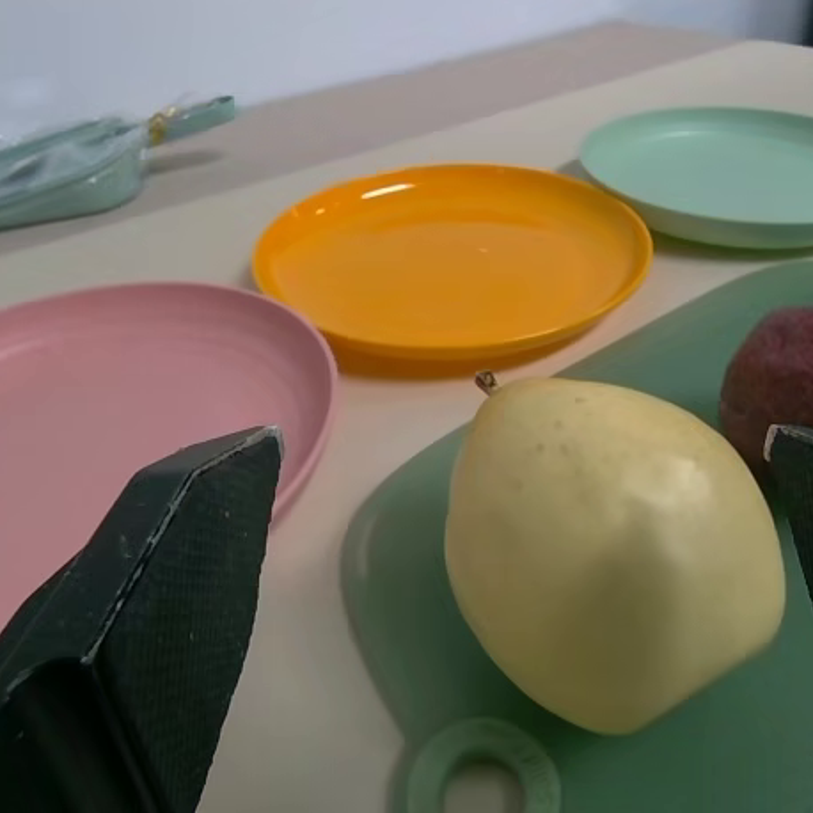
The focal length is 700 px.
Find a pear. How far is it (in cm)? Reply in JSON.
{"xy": [615, 554], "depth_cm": 13.5}
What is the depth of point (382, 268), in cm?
36.4
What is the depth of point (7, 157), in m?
0.54
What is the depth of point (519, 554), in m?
0.14
